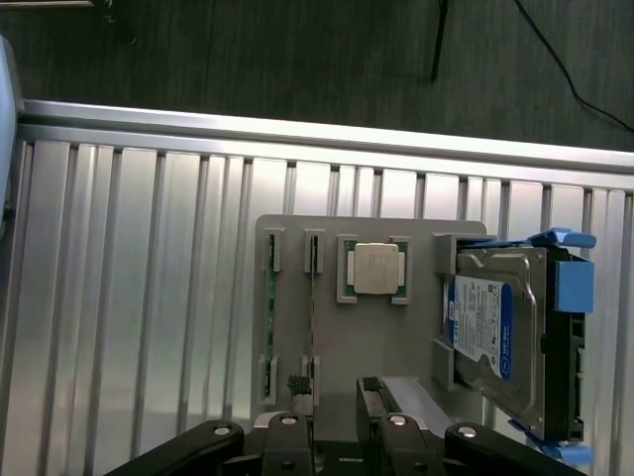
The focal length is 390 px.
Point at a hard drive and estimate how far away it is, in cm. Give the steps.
Pixel: (516, 346)
Endpoints: (515, 248), (515, 420)
Size in the image = 420 - 248 = 172 px
Physical size ≈ 10.0 cm
Depth = focal length * physical size / size in the image = 390 * 10.0 / 172 = 22.7 cm
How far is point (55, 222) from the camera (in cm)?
34.9
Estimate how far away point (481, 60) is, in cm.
124.6
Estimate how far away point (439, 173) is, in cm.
36.2
